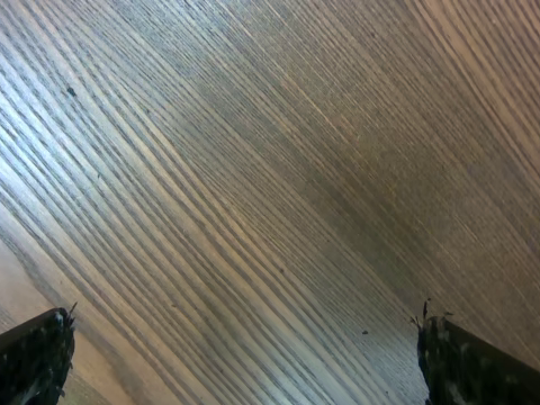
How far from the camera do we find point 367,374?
215 mm

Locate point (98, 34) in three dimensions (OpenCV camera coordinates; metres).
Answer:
(-0.081, -0.079, 0.167)

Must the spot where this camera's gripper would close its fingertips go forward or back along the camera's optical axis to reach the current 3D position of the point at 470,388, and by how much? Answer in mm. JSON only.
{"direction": "back", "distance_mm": 17}

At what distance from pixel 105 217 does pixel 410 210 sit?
159 mm

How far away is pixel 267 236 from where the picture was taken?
0.193m

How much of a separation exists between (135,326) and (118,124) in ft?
0.385

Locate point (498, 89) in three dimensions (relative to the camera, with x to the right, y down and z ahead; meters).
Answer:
(0.103, -0.051, 0.169)

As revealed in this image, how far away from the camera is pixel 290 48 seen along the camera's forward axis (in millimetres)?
167

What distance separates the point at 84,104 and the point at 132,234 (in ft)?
0.233

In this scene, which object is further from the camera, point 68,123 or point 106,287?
point 106,287

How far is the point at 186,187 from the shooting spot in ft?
0.612

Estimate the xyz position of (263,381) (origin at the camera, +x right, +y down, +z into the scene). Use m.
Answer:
(-0.004, 0.108, 0.219)

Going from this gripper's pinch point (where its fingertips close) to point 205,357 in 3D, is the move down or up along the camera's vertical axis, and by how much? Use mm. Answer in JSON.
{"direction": "down", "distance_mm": 59}

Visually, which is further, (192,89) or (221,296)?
(221,296)

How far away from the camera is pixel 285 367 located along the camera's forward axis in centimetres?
21.6

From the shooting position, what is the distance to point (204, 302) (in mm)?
205

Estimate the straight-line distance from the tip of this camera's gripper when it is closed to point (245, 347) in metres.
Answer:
0.128

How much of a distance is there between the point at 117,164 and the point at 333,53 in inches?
4.68

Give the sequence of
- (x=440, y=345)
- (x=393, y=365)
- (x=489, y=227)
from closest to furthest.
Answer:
(x=440, y=345)
(x=489, y=227)
(x=393, y=365)

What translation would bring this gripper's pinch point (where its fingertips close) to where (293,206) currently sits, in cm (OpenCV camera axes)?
(1.7, -3.2, 9.3)

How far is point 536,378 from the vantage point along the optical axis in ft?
0.215

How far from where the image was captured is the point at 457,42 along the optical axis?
16.4cm

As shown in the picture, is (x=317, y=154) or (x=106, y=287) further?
(x=106, y=287)

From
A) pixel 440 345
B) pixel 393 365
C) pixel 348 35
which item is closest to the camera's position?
pixel 440 345

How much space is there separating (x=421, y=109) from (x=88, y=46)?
160 millimetres

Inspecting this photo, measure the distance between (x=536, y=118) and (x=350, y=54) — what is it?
9.0 cm

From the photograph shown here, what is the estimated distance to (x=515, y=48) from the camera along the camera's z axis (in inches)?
6.46
